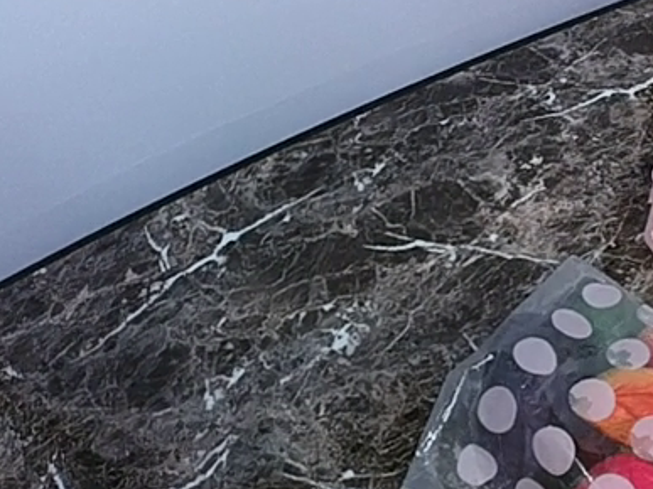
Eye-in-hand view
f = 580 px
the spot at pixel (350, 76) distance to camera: 63.4 centimeters
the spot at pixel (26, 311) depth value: 54.0 centimeters
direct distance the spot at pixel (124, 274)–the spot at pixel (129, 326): 6.6 centimeters
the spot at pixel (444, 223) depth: 51.6 centimeters
